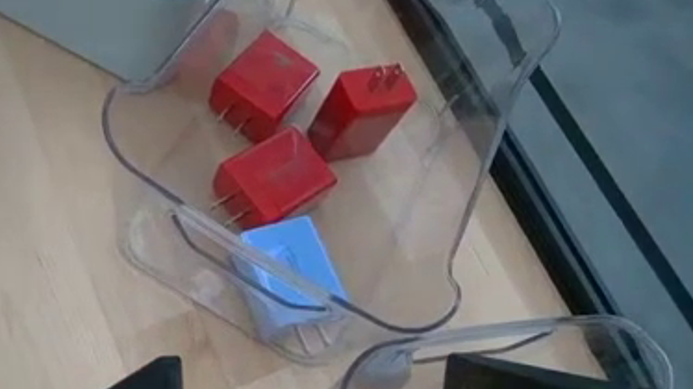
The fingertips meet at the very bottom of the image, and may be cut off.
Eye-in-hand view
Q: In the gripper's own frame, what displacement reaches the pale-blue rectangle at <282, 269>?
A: Left 3 millimeters / down 25 millimeters / forward 134 millimeters
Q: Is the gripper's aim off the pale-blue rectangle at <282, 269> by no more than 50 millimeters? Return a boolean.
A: True
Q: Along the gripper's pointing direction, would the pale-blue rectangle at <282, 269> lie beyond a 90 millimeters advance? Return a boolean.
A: True
